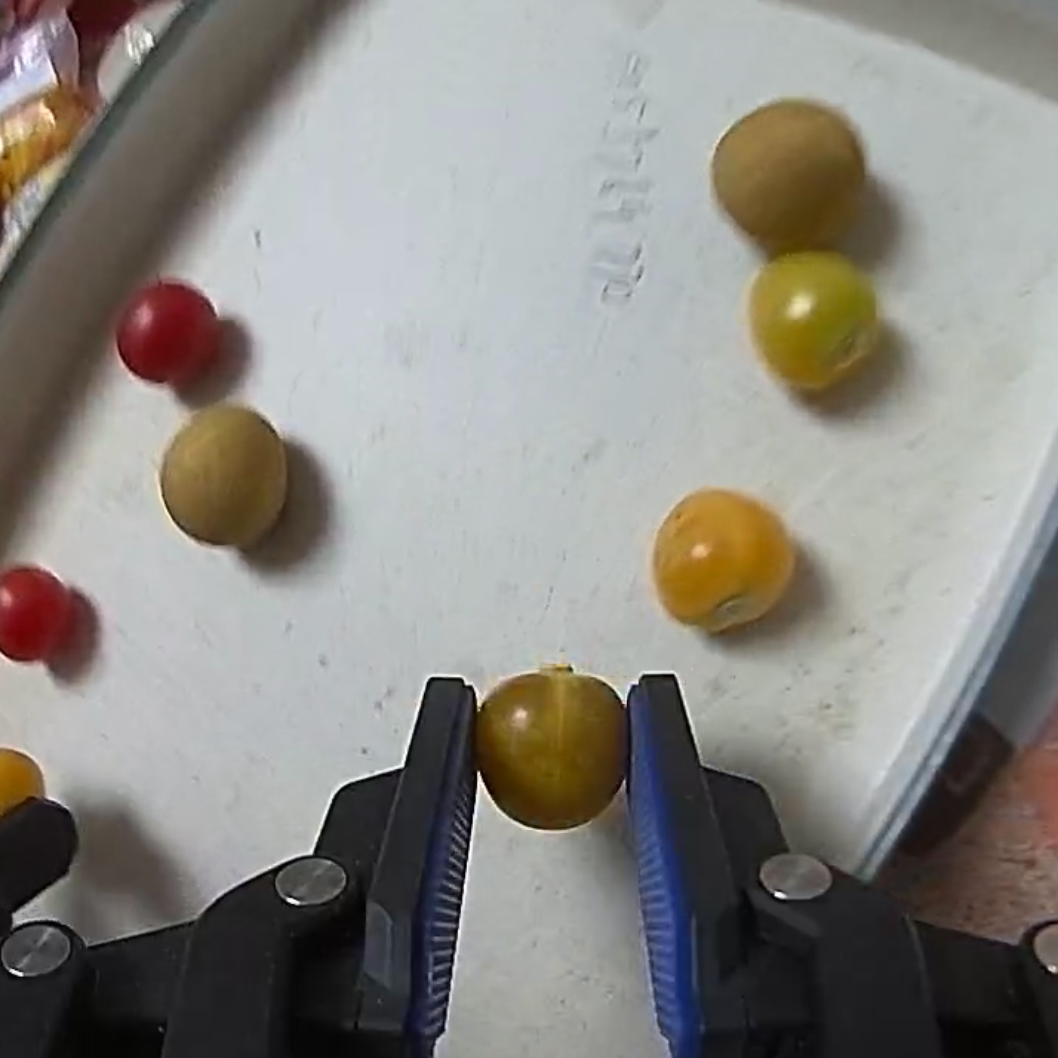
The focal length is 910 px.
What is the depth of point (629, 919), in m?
0.142
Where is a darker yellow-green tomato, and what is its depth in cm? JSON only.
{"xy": [550, 746], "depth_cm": 11.1}
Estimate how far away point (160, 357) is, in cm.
17.9
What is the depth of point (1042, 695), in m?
0.133
